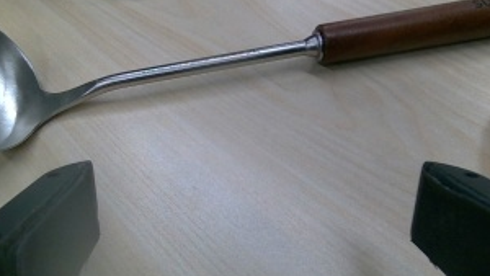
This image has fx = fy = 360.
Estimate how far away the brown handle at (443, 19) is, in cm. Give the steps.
True size ≈ 1.6 cm
Edges: (441, 5), (447, 42)
Size in pixels = √((447 − 441)² + (42 − 5)²) = 37 px
Distance = focal length × true size / size in pixels = 360 × 1.6 / 37 = 15.6 cm
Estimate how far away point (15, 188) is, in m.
0.147
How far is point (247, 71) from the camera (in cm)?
16.7
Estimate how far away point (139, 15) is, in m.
0.194
